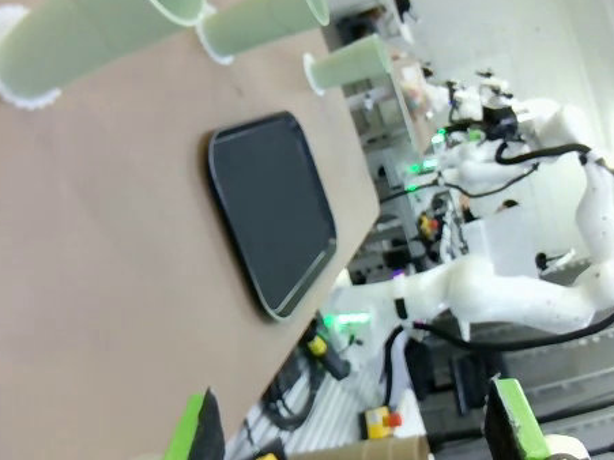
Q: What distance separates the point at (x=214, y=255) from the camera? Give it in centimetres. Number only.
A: 56.0
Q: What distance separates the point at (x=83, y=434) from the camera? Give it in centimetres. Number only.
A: 33.2
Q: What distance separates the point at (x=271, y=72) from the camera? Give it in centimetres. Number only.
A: 84.1
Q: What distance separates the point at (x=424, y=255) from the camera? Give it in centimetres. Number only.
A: 269.7
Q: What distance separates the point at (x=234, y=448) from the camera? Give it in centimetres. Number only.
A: 71.5
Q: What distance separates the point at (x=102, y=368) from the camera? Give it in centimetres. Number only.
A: 37.0
